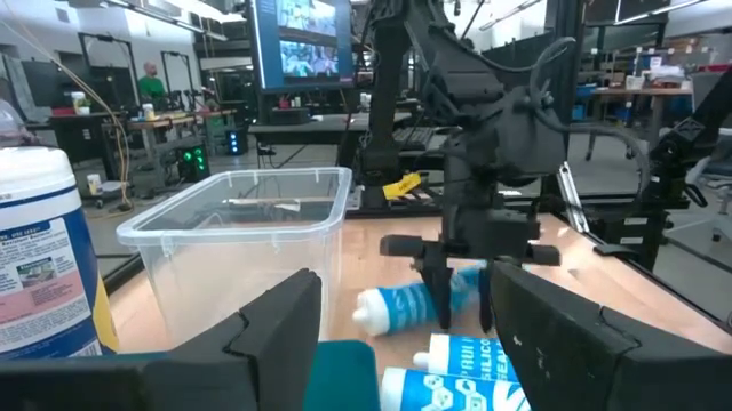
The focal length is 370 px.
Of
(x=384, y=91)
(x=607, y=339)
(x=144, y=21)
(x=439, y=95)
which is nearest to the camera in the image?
(x=607, y=339)

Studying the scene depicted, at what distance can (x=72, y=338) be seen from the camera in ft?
1.023

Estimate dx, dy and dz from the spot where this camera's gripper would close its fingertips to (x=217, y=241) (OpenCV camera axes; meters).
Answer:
(-0.131, 0.007, 0.186)

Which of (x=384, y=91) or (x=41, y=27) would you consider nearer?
(x=384, y=91)

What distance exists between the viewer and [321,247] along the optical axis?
0.322 meters

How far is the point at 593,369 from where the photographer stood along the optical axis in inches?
2.49

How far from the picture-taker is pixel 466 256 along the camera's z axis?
35.9 cm

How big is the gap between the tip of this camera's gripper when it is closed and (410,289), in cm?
30.1

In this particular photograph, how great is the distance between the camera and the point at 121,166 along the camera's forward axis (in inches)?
157.47

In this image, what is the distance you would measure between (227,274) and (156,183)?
4.740 metres

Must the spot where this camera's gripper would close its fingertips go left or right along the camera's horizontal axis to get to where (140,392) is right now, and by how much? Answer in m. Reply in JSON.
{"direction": "left", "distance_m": 0.032}

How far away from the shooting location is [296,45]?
4.518 ft

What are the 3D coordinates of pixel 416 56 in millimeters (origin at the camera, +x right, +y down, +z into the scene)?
(58, -186, 448)

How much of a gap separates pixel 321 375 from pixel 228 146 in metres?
5.787

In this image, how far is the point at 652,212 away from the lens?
2.462ft

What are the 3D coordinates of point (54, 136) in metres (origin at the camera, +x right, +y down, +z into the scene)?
(-3.090, -0.717, 3.599)

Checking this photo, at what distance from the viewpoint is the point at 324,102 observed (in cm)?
164.0

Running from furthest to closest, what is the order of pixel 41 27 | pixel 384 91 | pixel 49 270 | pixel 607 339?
pixel 41 27
pixel 384 91
pixel 49 270
pixel 607 339

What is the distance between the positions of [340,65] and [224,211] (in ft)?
4.368

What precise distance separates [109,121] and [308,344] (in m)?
4.791

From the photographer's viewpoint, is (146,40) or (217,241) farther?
(146,40)

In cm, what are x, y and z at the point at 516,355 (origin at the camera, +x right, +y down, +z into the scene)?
(3.6, 3.6, 9.0)

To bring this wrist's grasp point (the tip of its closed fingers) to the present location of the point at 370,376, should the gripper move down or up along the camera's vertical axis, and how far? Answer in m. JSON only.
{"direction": "down", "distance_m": 0.110}

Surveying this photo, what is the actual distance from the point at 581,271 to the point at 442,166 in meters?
0.660

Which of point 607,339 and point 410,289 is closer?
point 607,339

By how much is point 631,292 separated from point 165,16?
599.4 cm

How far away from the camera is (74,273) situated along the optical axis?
309mm
